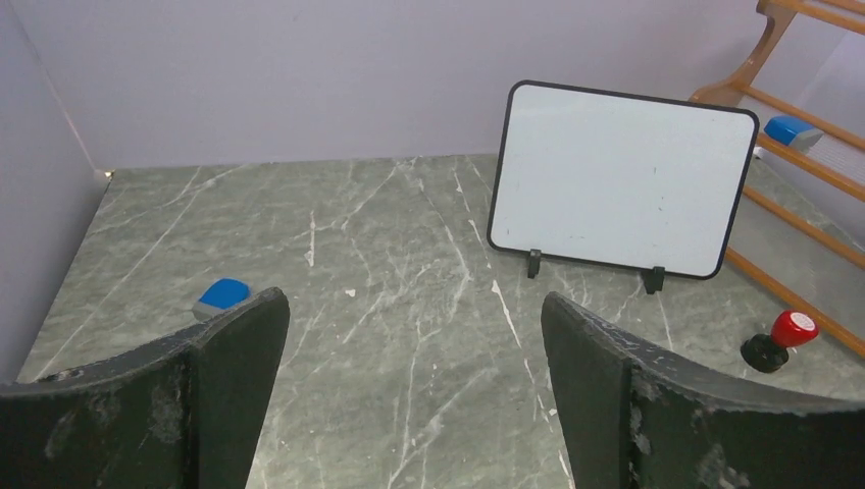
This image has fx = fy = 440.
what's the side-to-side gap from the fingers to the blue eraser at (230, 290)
left 219 mm
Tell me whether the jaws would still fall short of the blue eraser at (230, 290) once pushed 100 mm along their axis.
yes
